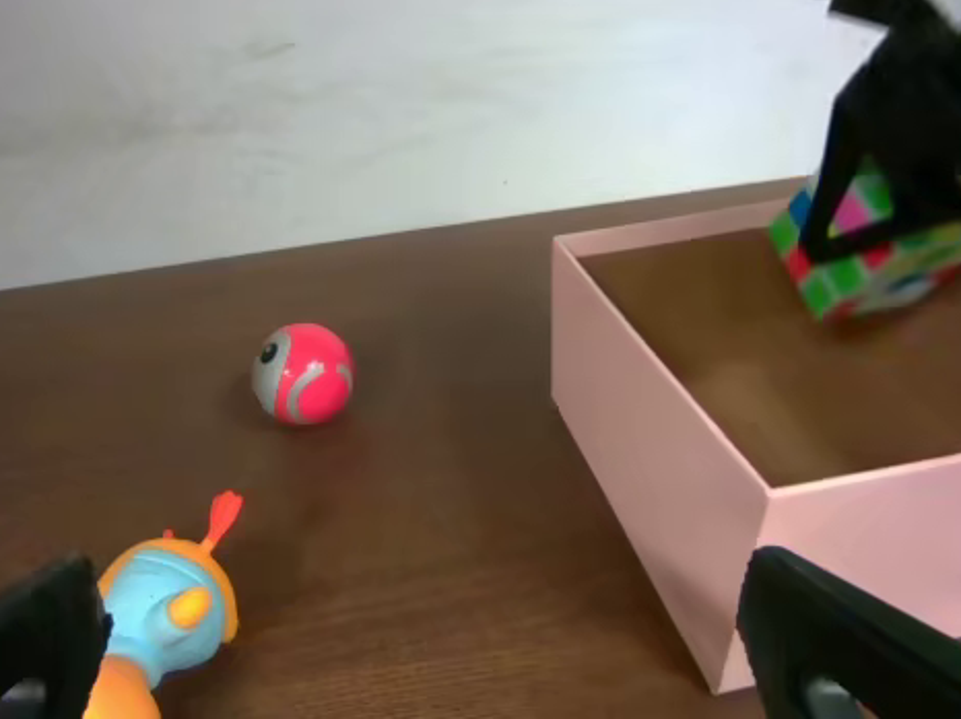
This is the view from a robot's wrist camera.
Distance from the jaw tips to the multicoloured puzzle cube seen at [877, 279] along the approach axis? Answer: Roughly 0.207 m
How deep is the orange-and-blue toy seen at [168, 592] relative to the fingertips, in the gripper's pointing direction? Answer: Roughly 0.112 m
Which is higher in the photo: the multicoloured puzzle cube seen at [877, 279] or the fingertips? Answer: The multicoloured puzzle cube seen at [877, 279]
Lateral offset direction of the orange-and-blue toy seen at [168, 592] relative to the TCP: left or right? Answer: Left
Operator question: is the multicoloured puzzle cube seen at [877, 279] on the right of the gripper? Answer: Yes
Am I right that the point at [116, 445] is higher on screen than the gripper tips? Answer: Yes
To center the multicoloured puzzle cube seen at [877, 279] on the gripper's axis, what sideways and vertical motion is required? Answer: Right: 0.198 m, then down: 0.029 m
